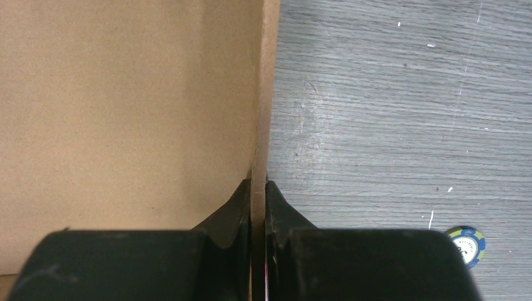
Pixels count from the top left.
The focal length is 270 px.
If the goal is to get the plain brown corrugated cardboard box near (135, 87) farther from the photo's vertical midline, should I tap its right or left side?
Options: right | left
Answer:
right
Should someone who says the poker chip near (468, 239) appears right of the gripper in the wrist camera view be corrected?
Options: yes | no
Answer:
no
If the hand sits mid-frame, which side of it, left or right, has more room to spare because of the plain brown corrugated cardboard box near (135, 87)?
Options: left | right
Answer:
right
